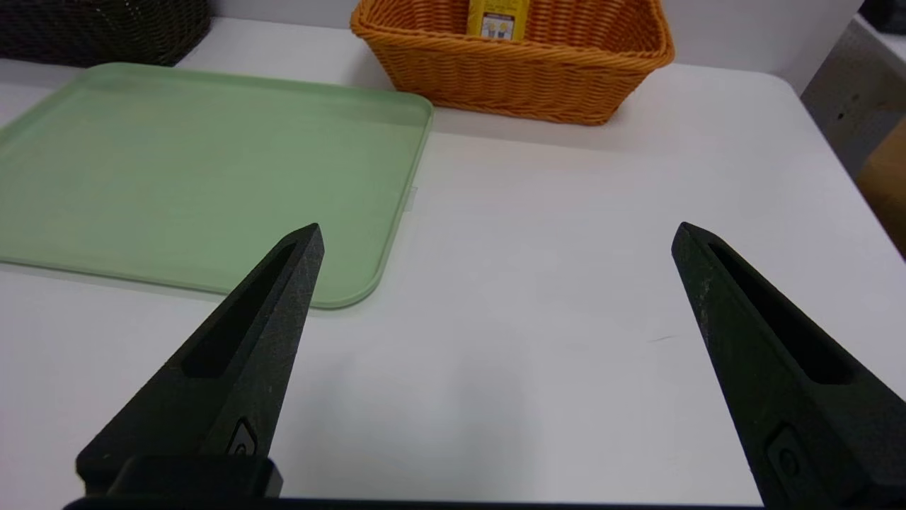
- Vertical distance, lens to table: 26.1 cm
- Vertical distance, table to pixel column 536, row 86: 4.2 cm
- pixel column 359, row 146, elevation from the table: 0.0 cm
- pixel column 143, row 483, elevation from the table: 20.2 cm
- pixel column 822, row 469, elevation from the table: 19.4 cm
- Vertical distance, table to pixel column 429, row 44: 8.2 cm
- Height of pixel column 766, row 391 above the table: 18.8 cm
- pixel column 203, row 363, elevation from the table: 19.0 cm
